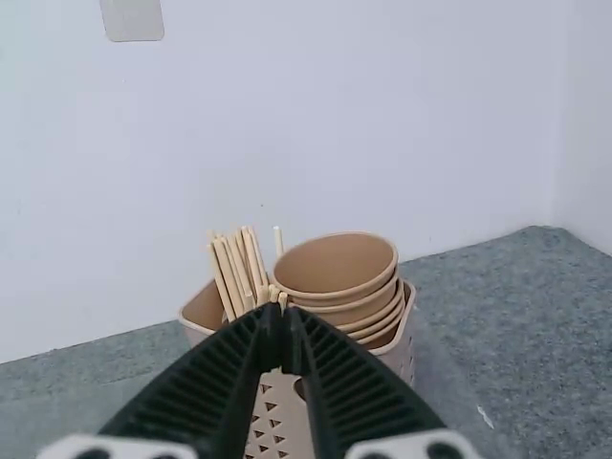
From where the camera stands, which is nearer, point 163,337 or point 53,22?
point 53,22

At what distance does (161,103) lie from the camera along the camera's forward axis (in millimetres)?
462

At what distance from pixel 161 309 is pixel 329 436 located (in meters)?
0.518

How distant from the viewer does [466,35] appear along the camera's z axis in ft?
1.722

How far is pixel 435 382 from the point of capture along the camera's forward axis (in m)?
0.415

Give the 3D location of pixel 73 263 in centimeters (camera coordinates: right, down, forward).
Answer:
(-28.2, 3.9, 50.4)

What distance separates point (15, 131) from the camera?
43.6 cm

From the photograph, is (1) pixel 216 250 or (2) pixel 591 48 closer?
(1) pixel 216 250

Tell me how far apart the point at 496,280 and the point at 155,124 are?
454 mm

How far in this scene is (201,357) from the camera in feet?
0.331

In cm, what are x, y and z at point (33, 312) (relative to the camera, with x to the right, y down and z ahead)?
(-33.3, 9.7, 51.1)

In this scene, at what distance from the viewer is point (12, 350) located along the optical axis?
0.520m

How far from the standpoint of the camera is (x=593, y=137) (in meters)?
0.563

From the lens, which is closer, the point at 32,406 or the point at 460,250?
the point at 32,406

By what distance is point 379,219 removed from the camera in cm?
59.3

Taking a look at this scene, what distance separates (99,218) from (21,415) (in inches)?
8.49

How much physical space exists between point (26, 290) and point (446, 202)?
544 millimetres

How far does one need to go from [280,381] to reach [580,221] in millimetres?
541

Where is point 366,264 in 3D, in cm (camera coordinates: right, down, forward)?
(3.3, 2.2, 27.6)

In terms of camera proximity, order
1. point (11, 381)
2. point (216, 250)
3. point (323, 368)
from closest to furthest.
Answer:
point (323, 368), point (216, 250), point (11, 381)

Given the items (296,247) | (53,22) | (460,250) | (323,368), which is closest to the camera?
(323,368)

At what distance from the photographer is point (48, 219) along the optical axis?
0.478 meters

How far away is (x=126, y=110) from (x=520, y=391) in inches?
18.76
